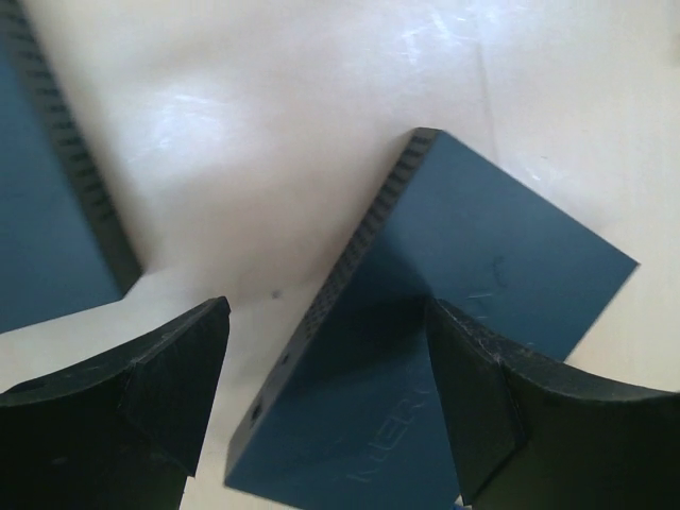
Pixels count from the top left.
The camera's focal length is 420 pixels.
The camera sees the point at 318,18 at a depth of 136mm.
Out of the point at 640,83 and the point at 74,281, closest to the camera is the point at 74,281.
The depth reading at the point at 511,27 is 145mm.
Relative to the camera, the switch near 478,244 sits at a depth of 143mm.
